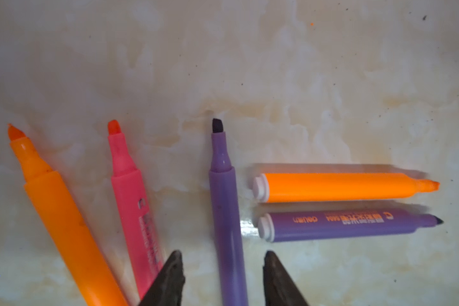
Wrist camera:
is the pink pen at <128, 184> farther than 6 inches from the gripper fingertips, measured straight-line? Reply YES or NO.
NO
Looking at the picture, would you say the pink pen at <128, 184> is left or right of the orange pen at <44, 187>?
right
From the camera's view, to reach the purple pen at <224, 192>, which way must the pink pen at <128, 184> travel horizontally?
right
